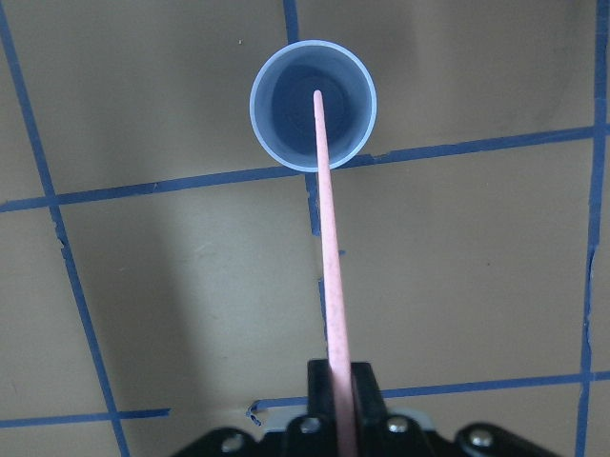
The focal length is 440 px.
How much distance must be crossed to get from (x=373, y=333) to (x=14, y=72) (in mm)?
398

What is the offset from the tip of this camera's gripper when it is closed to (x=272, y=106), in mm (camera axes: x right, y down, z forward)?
(-38, -149, 171)

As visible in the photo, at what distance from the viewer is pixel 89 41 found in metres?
0.368

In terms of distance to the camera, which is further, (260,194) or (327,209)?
(260,194)

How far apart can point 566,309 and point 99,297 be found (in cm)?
44.8

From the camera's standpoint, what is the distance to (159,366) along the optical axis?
1.495ft

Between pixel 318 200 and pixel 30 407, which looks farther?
pixel 30 407

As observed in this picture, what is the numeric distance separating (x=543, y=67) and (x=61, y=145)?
41.5 centimetres

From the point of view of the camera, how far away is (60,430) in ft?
1.597

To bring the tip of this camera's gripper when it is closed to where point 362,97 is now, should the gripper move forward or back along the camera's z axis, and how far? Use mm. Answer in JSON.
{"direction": "forward", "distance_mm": 142}

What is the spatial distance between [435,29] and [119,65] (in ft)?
0.857

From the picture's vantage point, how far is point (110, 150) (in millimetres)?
394

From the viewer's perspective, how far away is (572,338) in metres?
0.423

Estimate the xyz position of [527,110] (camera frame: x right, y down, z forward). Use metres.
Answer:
(0.182, -0.098, 0.366)

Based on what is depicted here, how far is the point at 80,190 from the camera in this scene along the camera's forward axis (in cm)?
40.6

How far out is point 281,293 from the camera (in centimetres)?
42.5

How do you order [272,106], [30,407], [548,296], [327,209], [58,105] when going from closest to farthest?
[327,209]
[272,106]
[58,105]
[548,296]
[30,407]

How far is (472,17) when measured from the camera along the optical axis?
13.73 inches

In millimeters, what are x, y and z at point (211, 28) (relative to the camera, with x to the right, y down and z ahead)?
(-78, -163, 360)

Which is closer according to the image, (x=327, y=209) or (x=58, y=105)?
(x=327, y=209)

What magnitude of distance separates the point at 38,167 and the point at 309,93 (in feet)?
0.832

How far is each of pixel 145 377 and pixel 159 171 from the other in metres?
0.218

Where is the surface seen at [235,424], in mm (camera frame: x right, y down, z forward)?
(-76, 208, 472)

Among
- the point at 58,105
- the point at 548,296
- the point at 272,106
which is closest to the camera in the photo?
the point at 272,106

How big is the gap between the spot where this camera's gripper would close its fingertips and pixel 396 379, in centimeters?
31.1

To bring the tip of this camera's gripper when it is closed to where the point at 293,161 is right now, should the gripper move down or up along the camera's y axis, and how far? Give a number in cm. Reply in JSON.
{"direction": "up", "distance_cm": 10.2}

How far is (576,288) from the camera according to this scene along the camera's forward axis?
408 mm
